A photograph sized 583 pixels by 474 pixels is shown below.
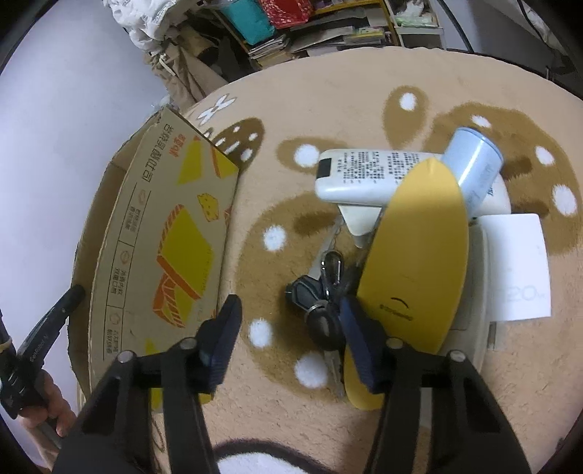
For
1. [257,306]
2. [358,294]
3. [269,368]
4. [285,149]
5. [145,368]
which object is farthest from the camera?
[285,149]

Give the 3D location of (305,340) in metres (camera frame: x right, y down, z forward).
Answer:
(0.011, 0.067, 0.143)

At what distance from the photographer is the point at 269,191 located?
0.662ft

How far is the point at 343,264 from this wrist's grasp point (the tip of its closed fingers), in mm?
43

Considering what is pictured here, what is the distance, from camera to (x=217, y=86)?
3.012 ft

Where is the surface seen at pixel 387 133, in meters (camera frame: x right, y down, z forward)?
(0.085, -0.095, 0.166)

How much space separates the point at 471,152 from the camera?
0.072 m

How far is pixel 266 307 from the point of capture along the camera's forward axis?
164mm

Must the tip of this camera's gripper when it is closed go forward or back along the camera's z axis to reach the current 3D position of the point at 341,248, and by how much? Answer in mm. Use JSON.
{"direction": "forward", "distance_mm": 25}

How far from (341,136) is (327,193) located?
90mm

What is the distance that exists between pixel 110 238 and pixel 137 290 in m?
0.038

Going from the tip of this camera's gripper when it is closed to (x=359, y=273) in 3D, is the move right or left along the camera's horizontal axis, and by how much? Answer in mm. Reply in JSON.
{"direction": "right", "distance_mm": 40}

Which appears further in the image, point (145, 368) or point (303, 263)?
point (303, 263)

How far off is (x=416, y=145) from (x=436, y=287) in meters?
0.127

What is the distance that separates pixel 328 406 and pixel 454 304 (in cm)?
10.3

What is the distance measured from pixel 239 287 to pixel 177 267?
0.178 ft

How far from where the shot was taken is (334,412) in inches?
4.45

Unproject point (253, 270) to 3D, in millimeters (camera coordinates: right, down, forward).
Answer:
(-30, 23, 181)

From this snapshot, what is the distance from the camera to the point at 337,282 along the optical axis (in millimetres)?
132

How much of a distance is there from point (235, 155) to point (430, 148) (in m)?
0.208

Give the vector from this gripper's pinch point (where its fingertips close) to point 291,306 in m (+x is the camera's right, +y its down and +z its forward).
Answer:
(0.000, 0.009, 0.027)

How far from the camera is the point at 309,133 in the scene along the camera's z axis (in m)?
0.208

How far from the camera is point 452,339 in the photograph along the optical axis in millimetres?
80

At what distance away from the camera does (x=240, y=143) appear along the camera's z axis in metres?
0.254

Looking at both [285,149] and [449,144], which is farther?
[285,149]

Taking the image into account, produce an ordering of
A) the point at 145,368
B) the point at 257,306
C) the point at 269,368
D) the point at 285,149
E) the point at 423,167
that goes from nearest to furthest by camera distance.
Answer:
the point at 145,368, the point at 423,167, the point at 269,368, the point at 257,306, the point at 285,149

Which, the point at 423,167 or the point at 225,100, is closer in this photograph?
the point at 423,167
